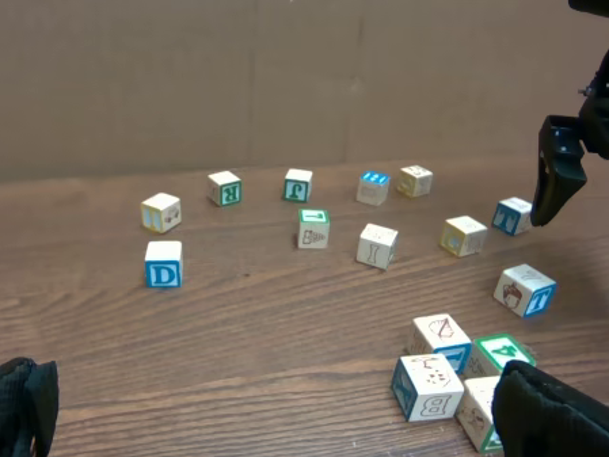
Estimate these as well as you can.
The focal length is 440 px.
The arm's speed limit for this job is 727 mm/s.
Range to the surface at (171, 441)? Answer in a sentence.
Along the camera's viewing axis, the surface at (171, 441) is 25.6 cm out.

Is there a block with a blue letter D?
Yes, there is.

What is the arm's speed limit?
The arm's speed limit is 727 mm/s.

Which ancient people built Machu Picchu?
The Inca built Machu Picchu.

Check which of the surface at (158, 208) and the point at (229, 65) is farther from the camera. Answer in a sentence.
Of the surface at (158, 208) and the point at (229, 65), the more remote from the camera is the point at (229, 65).

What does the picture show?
Letter blocks are scattered on a brown wood-grain surface in front of a plain brownish wall, with black gripper parts at the edges.

